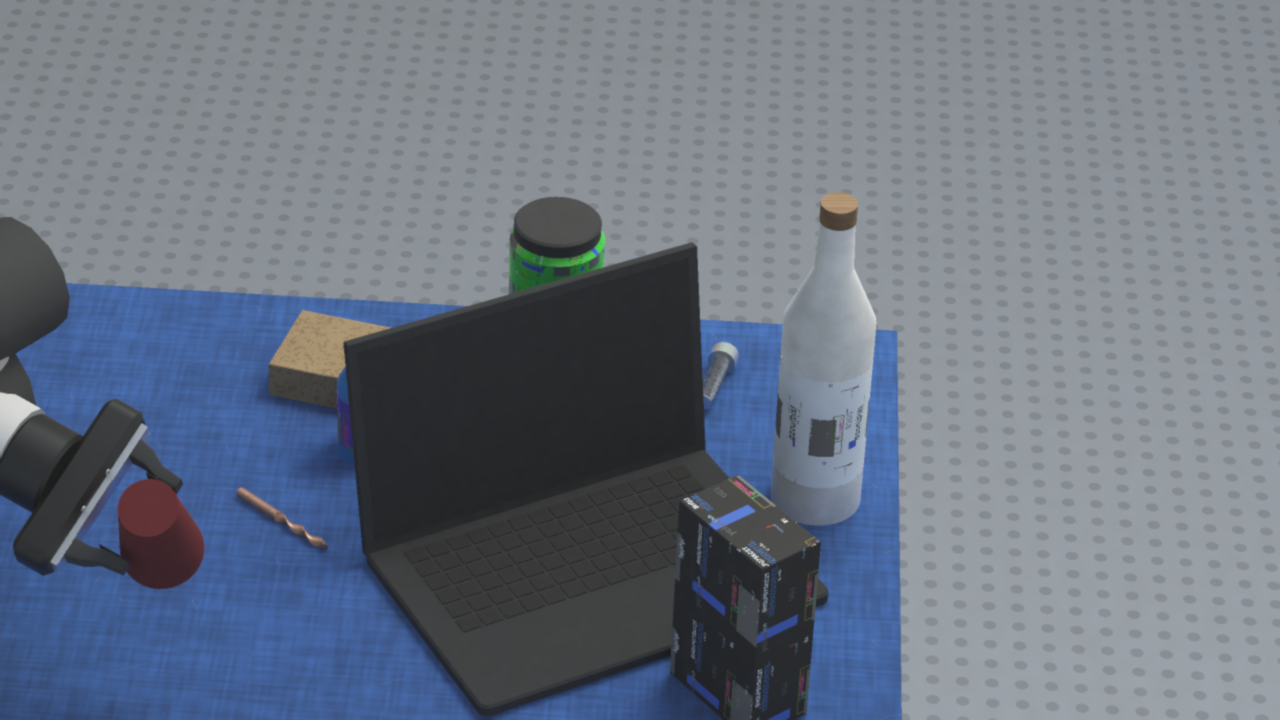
- closer: the bolt at [718, 369] or the cup at [158, 535]: The cup
- closer: the point at [746, 667] or the point at [499, 229]: The point at [746, 667]
- closer: the point at [566, 362] or the point at [659, 139]: The point at [566, 362]
- lens-to-bottle at [825, 379] distance: 3.08 m
- sensor-to-point at [378, 556] distance: 3.10 m
- viewer distance to the point at [438, 480]: 3.11 m
- the point at [863, 424] z-depth: 3.14 m
- the bottle at [825, 379] / the bolt at [718, 369] distance: 0.24 m
